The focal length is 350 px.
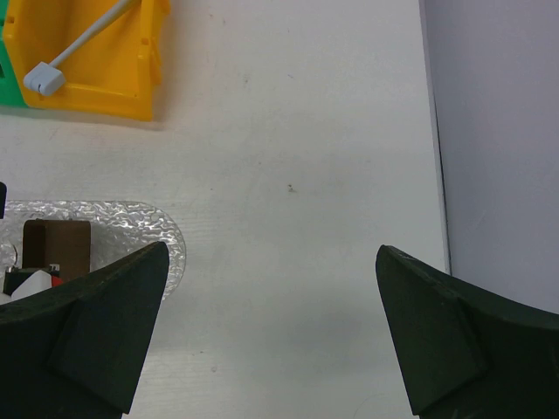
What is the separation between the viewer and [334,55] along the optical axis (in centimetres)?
42.5

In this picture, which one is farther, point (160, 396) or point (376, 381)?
point (376, 381)

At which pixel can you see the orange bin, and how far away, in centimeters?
(132, 97), 33.8 centimeters

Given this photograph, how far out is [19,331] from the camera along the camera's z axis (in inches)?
2.47

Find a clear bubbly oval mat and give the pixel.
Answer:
(132, 229)

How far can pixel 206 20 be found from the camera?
408 millimetres

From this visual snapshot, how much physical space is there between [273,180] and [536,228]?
27.0 cm

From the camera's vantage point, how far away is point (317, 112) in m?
0.410

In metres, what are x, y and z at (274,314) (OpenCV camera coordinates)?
(-0.003, 0.114, 0.369)

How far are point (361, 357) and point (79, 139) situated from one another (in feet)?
1.269

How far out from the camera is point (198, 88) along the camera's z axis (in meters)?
0.395

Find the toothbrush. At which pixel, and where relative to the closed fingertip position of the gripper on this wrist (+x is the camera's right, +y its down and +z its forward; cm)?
(44, 79), offset (-21.2, -13.7, 16.5)

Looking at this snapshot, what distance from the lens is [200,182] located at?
379 mm

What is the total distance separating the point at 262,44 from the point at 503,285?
0.392 m

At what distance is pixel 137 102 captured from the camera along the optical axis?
1.128ft

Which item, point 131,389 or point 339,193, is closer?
point 131,389

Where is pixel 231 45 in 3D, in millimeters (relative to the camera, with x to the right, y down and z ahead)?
(-55, -194, 408)

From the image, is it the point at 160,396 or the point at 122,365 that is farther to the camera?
the point at 160,396

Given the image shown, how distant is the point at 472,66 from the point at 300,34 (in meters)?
0.210

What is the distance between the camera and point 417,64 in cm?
43.9
